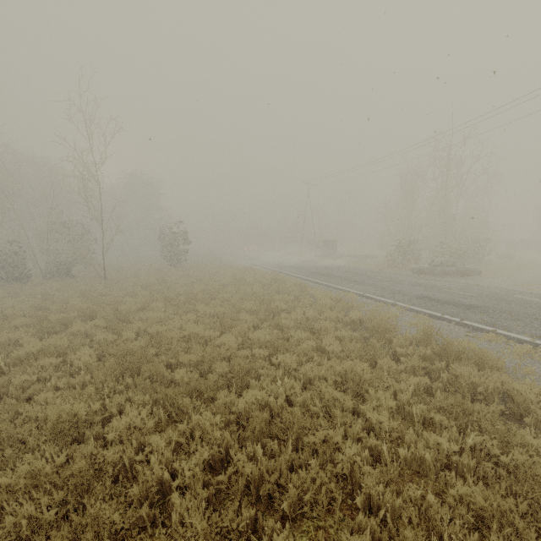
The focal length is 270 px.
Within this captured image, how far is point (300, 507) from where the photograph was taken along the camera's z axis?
10.9ft

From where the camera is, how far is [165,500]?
3.18 meters

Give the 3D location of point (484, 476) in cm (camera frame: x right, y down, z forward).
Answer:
(291, 280, 368)

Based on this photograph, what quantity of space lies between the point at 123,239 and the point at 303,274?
114ft

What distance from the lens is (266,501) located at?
333cm

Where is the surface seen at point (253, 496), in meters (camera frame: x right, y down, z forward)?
(-0.22, 2.85, 3.41)

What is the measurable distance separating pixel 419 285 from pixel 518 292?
13.2 feet

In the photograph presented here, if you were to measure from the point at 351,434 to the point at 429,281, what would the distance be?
1477 cm

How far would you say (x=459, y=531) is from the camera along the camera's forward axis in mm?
2875

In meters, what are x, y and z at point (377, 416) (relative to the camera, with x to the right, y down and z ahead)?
(1.68, 2.28, 4.24)

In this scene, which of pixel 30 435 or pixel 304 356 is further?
pixel 304 356

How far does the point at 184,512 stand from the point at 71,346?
21.8ft

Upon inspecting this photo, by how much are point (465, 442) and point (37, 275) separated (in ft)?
99.7

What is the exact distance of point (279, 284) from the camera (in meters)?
14.6

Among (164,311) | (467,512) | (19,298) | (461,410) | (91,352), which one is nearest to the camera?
(467,512)

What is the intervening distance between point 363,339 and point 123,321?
841 centimetres

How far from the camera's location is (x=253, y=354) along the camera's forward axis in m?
7.32

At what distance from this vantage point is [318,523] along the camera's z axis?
3.13 m

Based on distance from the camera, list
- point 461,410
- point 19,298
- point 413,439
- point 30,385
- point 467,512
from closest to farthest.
point 467,512
point 413,439
point 461,410
point 30,385
point 19,298

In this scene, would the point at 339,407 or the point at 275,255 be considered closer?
the point at 339,407

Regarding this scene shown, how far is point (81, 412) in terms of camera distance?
435cm

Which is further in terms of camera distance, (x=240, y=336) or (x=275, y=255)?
(x=275, y=255)
